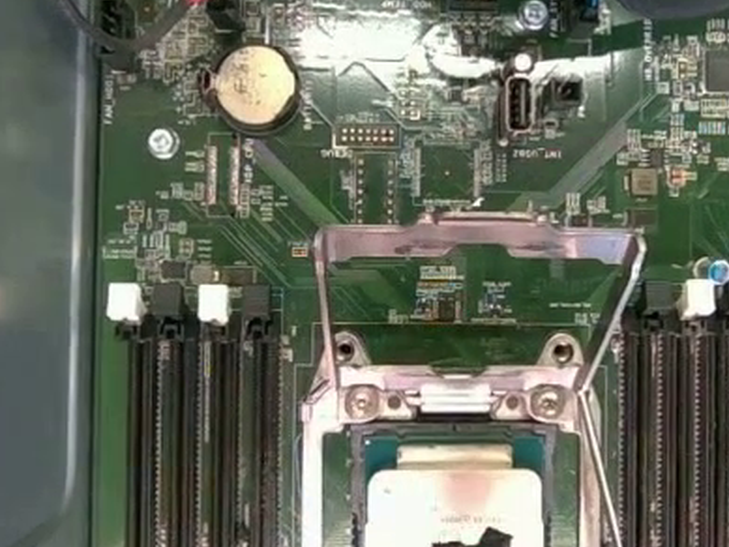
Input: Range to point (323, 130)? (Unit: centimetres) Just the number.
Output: 19.3
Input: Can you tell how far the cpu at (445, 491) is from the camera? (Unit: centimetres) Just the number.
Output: 18.2
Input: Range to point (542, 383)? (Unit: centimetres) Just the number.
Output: 18.5
